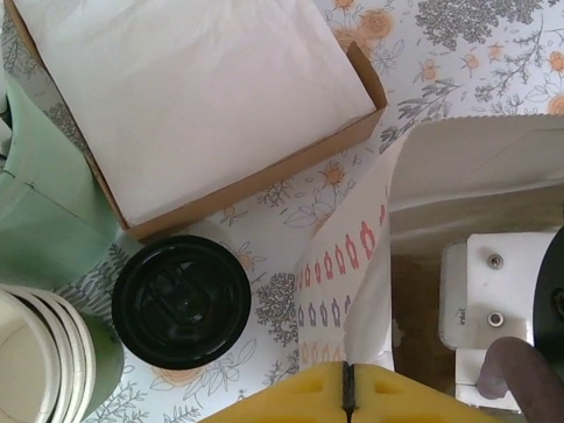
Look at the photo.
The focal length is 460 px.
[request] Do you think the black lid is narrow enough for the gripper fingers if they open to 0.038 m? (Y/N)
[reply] N.
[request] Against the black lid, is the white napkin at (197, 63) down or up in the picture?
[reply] up
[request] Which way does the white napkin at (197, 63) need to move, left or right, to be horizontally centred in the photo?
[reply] right
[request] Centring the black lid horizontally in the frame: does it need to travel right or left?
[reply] right
